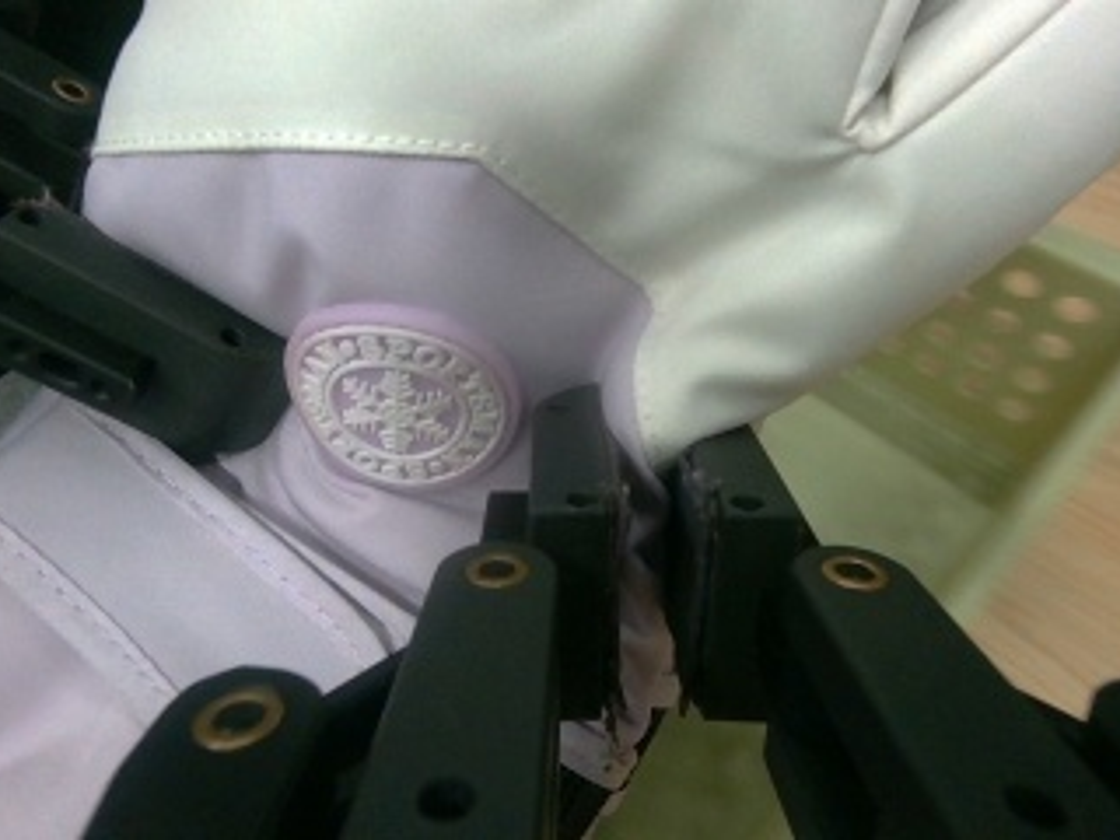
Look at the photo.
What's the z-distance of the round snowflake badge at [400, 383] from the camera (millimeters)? 89 millimeters
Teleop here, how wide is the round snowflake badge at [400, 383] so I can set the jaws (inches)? 1.0 inches
